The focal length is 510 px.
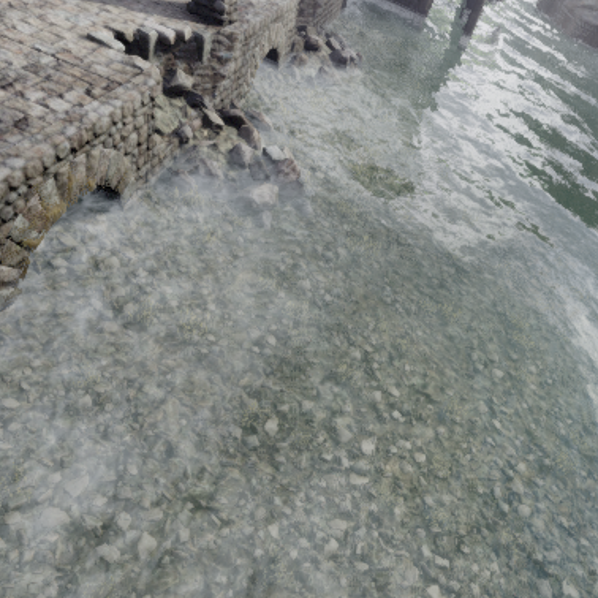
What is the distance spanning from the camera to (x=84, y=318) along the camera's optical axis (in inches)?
275

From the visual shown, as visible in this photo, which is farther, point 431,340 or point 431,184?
point 431,184

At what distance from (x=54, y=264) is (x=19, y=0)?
4.90 meters

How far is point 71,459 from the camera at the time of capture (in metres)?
5.66

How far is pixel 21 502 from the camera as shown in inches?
203

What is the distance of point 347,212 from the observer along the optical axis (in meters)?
10.9

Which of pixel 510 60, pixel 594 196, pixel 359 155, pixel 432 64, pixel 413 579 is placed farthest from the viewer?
pixel 510 60

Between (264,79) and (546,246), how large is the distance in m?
8.55

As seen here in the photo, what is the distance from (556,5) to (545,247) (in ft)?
114

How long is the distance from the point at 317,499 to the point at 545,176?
14.4m

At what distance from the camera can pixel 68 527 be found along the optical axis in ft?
17.0

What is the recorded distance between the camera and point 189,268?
8.24 metres

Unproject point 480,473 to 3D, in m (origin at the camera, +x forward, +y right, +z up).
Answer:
(6.97, 2.68, -2.59)

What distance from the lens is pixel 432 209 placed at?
1223 cm

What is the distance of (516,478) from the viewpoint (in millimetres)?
7060

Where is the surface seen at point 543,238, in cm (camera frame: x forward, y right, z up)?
(1299, 659, 162)

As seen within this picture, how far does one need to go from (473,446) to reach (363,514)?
2.32 meters

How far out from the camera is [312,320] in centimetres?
827

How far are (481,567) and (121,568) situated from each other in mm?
4213

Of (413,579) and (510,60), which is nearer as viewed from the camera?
(413,579)

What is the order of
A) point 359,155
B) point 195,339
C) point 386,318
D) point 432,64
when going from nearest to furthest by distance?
1. point 195,339
2. point 386,318
3. point 359,155
4. point 432,64

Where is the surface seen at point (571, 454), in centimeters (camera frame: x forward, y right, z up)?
(770, 456, -260)
